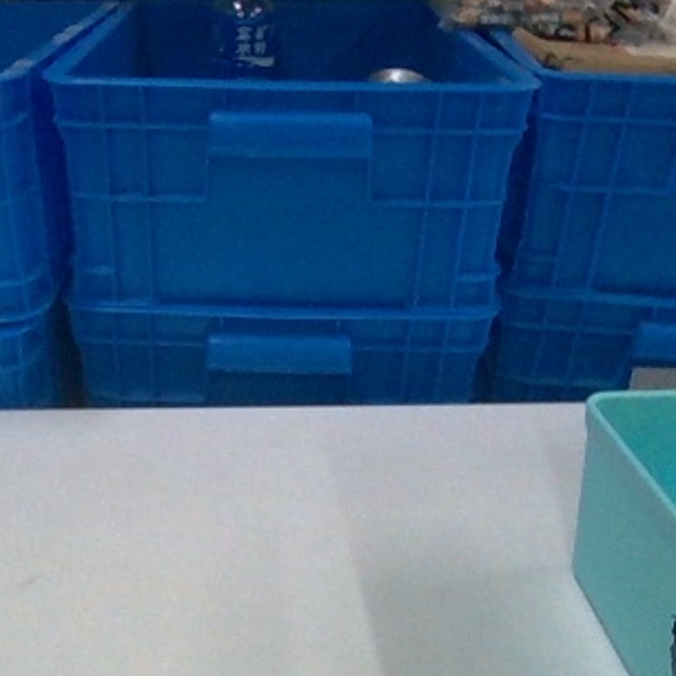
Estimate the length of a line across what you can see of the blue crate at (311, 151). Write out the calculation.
Physical span: about 28.5 cm
Edges: (67, 151), (513, 151)
Apparent span = 513 - 67 = 446 px
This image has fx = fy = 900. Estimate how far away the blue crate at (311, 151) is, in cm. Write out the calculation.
Distance from the camera = focal length * physical span / apparent span = 900 * 28.5 / 446 = 57.5 cm
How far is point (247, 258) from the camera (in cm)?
61.0
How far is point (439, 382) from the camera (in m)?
0.656
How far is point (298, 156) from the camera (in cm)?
55.6
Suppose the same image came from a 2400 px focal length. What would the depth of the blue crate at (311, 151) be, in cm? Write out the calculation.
Distance from the camera = focal length * physical span / apparent span = 2400 * 28.5 / 446 = 153.4 cm
